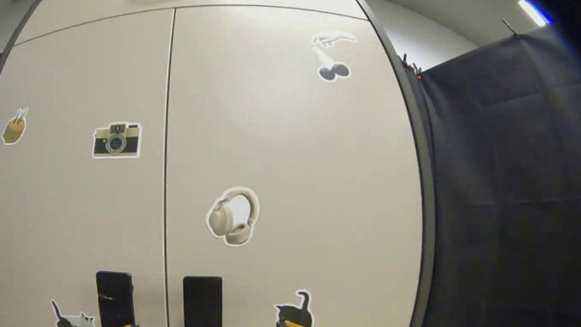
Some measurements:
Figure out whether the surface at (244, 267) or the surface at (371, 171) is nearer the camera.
The surface at (244, 267)
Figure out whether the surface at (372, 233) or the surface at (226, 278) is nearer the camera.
The surface at (226, 278)
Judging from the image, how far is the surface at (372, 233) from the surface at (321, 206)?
6.4 cm
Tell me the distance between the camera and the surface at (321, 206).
25.8 cm
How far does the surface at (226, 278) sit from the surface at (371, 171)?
18.6 cm
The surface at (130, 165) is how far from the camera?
23.3 cm
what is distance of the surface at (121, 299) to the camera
18.9 cm
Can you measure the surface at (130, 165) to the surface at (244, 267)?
15.5 cm
